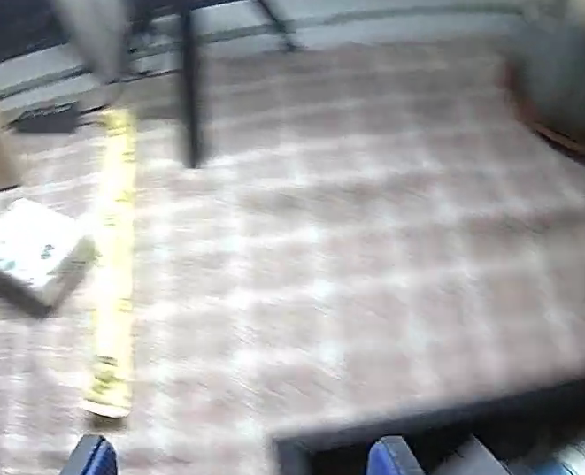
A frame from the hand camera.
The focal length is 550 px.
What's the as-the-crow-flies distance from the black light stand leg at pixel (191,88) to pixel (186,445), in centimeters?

about 22.9 cm

